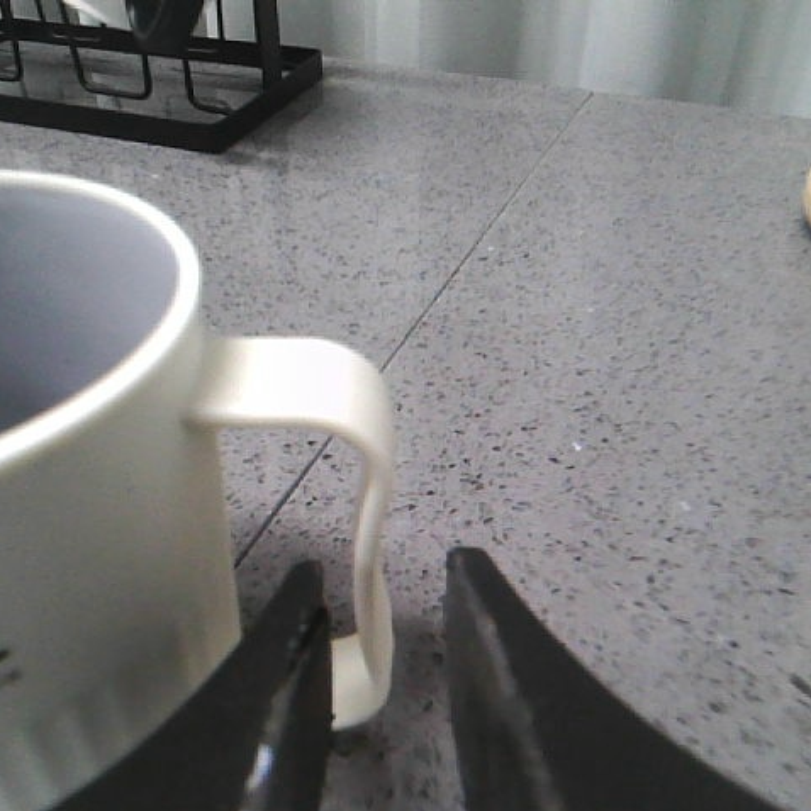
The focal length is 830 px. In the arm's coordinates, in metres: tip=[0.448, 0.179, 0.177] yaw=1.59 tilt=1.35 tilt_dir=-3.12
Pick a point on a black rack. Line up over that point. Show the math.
Black rack: pixel (236, 83)
Spot straight below the gripper: (394, 616)
Error right in the picture: about -0.079 m
Error up in the picture: about 0.404 m
Picture right, in the arm's axes = (cos(yaw), sin(yaw)) = (cos(1.59), sin(1.59)) = (-0.019, 1.000)
Picture up, in the arm's axes = (-sin(yaw), cos(yaw)) = (-1.000, -0.019)
Move = error right * picture right + error up * picture up = -0.079 * (-0.019, 1.000) + 0.404 * (-1.000, -0.019) = (-0.402, -0.087) m
New position = tip + move = (0.448, 0.179) + (-0.402, -0.087) = (0.046, 0.092) m
Distance to move = sqrt((-0.402)^2 + (-0.087)^2) = 0.411 m
Lined up already (within 0.02 m)? 0.411 >= 0.02, so no
